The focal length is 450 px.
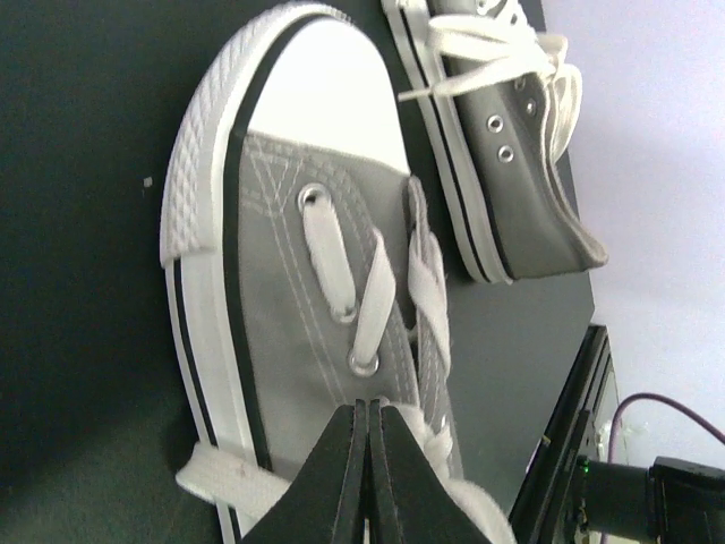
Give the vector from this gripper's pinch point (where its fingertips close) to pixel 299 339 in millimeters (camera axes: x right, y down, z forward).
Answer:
(-18, -15, 27)

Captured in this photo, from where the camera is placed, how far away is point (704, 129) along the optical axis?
0.505 metres

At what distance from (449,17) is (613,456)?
1.945 ft

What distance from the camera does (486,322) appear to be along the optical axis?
31.0 centimetres

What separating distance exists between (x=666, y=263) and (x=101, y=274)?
2.140ft

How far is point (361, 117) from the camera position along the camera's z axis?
139mm

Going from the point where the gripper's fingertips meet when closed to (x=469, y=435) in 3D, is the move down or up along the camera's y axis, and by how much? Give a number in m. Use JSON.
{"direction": "down", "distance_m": 0.067}

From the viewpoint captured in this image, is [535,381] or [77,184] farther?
[535,381]

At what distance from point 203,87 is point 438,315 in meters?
0.095

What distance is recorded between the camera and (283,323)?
121mm

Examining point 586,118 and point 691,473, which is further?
point 586,118

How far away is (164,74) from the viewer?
0.441ft

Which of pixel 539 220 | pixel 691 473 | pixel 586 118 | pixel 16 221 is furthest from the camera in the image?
pixel 586 118

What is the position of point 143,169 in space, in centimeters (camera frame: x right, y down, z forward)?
(-6.3, -3.0, 12.6)

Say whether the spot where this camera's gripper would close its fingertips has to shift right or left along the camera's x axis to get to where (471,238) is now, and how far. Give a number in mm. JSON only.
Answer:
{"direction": "right", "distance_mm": 64}

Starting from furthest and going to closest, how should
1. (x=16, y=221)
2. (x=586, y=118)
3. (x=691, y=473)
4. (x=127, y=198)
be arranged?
(x=586, y=118), (x=691, y=473), (x=127, y=198), (x=16, y=221)

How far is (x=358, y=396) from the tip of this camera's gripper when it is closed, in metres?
0.030

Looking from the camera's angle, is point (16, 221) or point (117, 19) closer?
point (16, 221)

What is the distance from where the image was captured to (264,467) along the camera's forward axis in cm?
11.5

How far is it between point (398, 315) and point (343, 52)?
0.275 ft

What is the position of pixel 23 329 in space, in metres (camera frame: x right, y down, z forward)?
(-0.078, 0.012, 0.101)

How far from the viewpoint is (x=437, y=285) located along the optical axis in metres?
0.139

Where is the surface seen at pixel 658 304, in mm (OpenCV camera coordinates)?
(402, 40, 598)

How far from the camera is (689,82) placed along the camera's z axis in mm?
497

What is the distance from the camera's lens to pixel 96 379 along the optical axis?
0.112 metres

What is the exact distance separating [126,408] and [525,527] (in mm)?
323

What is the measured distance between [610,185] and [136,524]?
0.620m
